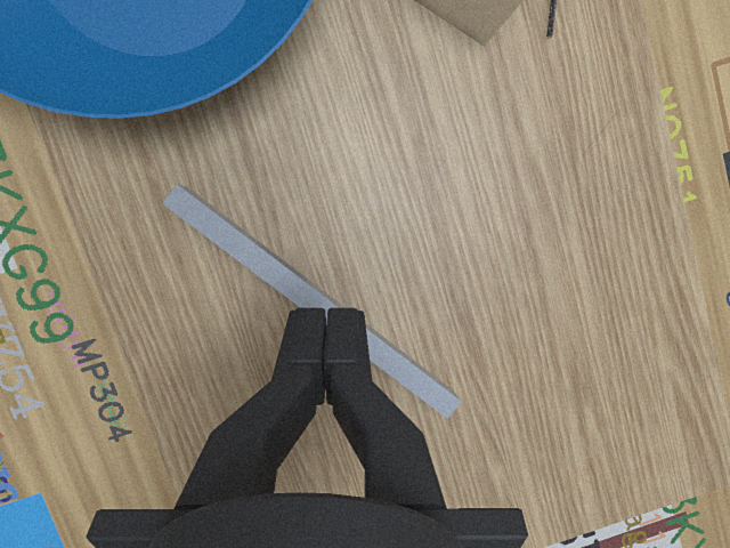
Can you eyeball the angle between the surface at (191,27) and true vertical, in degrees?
90 degrees
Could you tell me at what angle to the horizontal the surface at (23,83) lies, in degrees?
57 degrees
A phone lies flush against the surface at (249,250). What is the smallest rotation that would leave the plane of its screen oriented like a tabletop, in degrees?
1 degree
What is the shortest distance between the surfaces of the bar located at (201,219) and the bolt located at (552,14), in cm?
16.8 centimeters
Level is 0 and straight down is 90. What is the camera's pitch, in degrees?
83 degrees
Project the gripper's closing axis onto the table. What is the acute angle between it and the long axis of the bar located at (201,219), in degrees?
38 degrees
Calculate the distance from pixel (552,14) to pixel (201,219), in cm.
19.7 centimeters
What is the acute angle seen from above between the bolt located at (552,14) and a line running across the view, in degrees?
85 degrees
